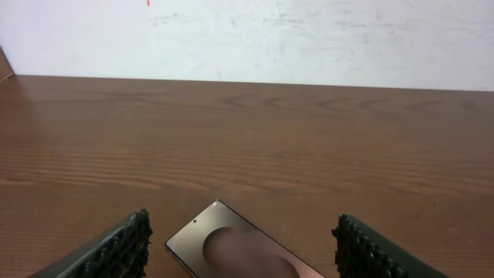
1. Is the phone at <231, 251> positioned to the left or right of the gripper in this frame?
Confirmed: left.
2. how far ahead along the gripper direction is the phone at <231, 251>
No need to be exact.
10 centimetres ahead.
